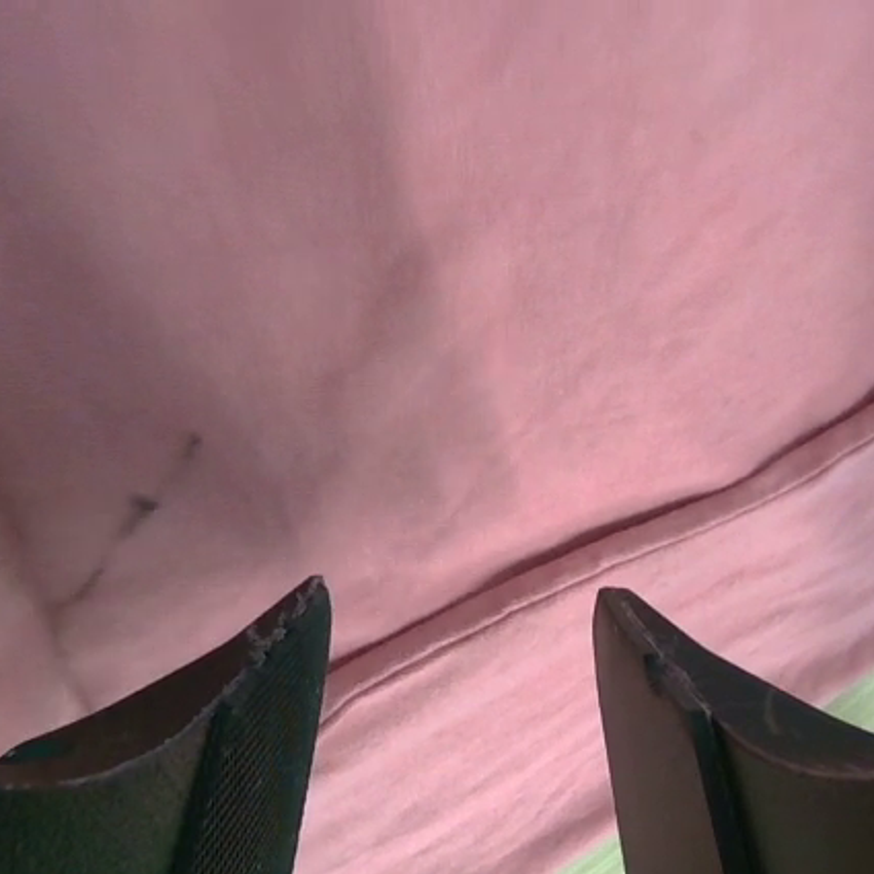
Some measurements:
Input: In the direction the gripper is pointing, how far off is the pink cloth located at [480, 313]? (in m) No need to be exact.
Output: 0.05 metres
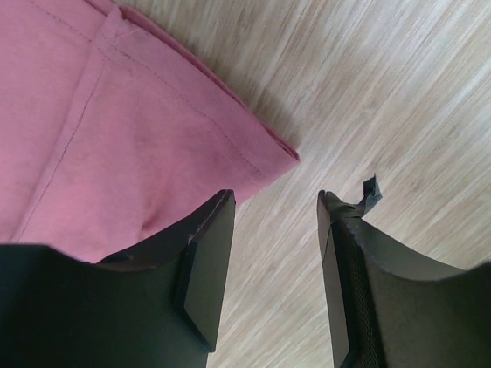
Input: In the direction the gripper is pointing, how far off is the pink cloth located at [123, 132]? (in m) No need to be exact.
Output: 0.04 metres
